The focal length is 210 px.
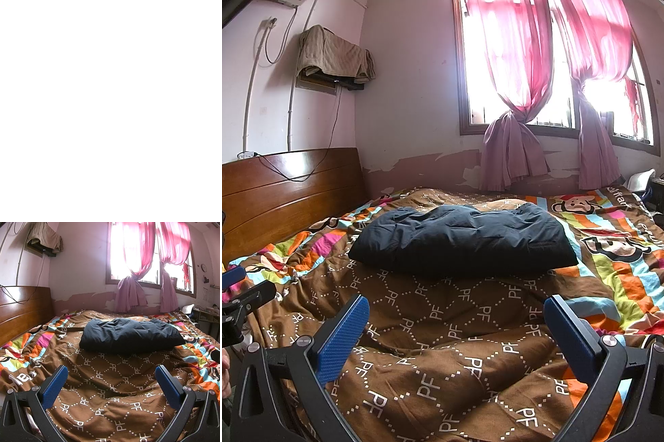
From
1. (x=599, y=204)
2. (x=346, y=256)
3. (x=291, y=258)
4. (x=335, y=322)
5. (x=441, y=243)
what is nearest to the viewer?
(x=335, y=322)

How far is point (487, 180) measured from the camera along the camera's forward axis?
1408mm

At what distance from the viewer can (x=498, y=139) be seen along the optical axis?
1316 mm

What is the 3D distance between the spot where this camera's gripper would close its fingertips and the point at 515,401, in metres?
0.209

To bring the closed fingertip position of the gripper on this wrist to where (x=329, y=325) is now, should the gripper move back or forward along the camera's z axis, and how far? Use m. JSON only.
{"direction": "back", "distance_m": 0.050}

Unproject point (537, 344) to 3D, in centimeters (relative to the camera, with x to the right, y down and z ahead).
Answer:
(15.0, 19.7, 26.9)

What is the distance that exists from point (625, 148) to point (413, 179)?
174.0 centimetres

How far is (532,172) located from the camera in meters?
1.316

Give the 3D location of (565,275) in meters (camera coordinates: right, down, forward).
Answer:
(0.274, 0.119, 0.400)

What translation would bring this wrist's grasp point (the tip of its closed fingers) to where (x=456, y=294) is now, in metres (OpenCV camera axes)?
(0.018, 0.113, 0.306)

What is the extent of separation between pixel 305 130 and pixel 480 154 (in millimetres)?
1250

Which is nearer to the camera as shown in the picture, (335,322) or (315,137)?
(335,322)

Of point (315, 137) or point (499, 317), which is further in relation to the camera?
point (315, 137)

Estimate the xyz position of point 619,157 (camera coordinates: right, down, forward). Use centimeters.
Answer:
(133.4, -53.2, 112.4)

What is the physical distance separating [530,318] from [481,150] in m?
1.293

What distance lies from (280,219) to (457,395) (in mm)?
1130

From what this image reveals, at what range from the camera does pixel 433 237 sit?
45.9 centimetres

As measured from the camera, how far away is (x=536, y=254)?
389 mm

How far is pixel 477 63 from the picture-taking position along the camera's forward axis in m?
1.228

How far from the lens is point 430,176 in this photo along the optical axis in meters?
1.581

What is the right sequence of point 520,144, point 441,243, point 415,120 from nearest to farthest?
point 441,243, point 520,144, point 415,120

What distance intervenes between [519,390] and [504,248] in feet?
0.892

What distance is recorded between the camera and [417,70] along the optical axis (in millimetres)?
1347

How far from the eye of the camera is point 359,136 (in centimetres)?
160.5

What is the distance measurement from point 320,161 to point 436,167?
2.773ft

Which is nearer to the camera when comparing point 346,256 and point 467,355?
point 467,355

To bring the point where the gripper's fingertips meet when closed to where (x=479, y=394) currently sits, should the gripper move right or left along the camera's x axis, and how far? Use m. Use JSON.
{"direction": "right", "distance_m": 0.036}
